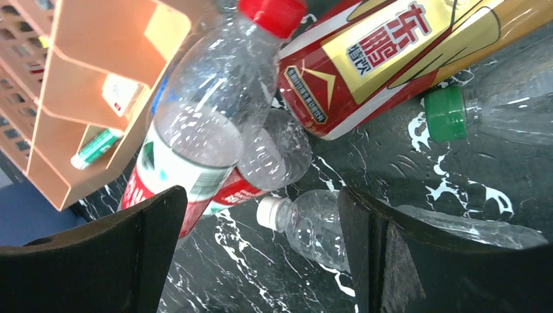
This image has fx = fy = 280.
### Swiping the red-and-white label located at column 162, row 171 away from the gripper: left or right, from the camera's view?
left

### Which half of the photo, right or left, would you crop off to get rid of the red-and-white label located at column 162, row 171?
left

